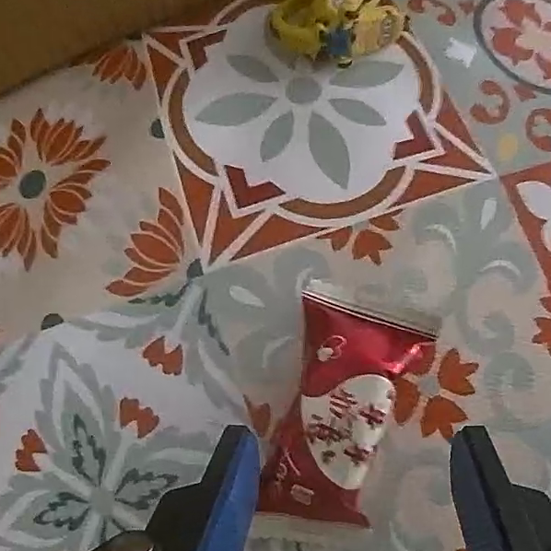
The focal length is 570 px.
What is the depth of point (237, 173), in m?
0.163
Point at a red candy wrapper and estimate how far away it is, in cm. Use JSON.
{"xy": [357, 351], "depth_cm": 13.3}
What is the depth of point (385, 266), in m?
0.157
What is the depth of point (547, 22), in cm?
19.2
